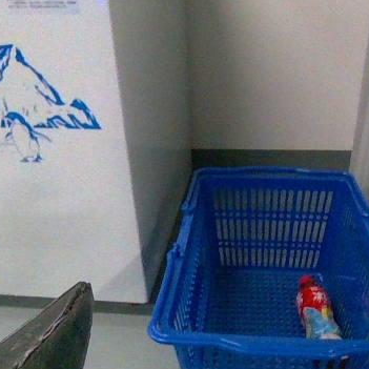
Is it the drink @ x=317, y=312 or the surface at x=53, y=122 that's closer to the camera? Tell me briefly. The surface at x=53, y=122 is closest.
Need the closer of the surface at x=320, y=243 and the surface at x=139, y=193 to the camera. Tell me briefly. the surface at x=139, y=193
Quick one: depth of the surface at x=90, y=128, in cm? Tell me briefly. It's 62.6 cm away.
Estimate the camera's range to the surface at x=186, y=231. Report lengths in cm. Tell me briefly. The surface at x=186, y=231 sits about 70.2 cm away.
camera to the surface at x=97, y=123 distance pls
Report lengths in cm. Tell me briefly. It's 62.0 cm away.
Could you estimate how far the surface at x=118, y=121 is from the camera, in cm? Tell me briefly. The depth is 61.5 cm.
